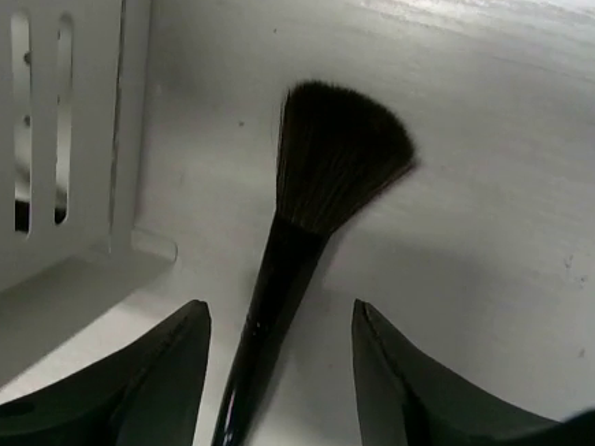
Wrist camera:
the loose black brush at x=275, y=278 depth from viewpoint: 16.7 cm
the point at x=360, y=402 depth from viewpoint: 13.1 cm
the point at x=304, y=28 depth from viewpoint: 15.0 cm
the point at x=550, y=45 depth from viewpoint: 13.3 cm
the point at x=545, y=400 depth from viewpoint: 16.0 cm
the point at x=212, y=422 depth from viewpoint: 20.5 cm
